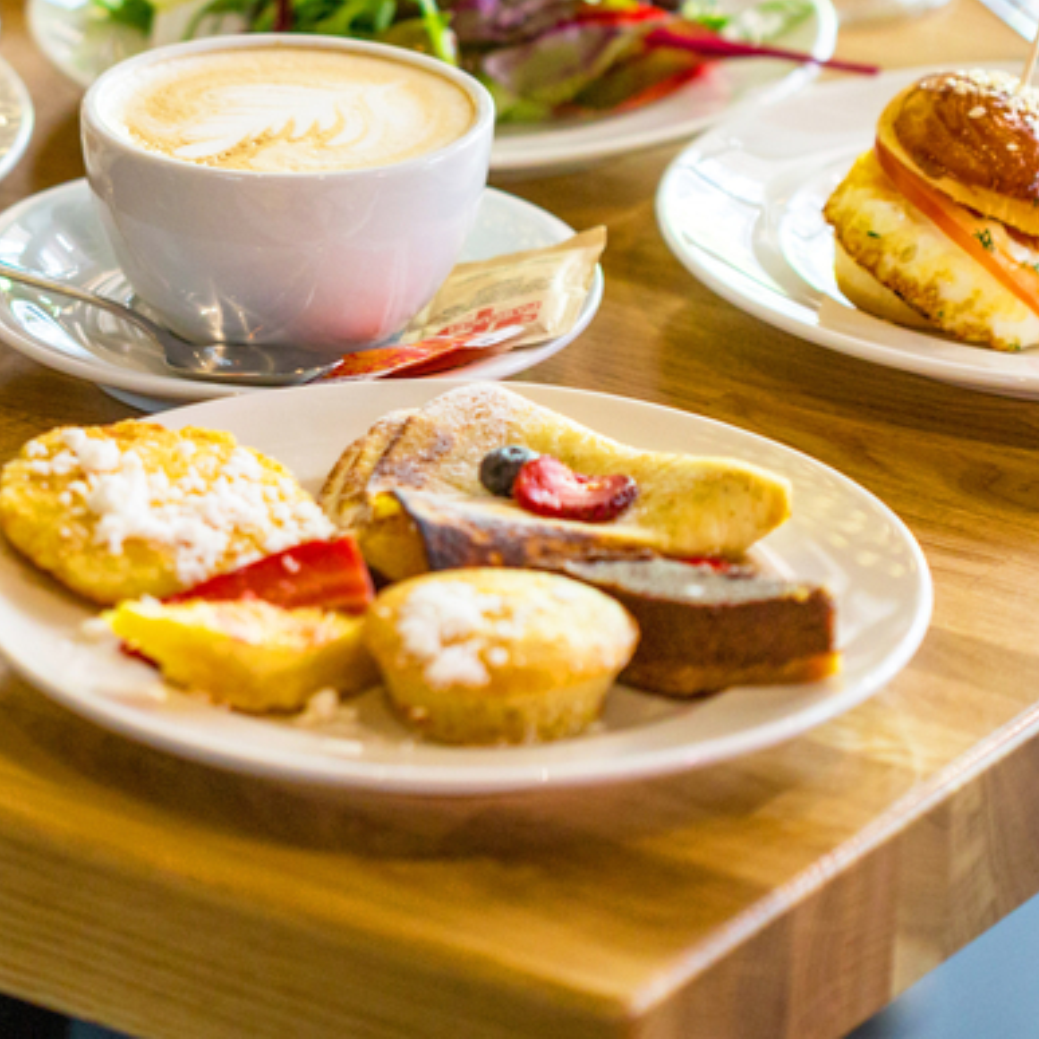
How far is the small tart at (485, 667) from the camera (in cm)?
139.8
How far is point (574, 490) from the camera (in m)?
1.46
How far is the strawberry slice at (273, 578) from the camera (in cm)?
142.6
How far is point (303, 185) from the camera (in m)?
1.54
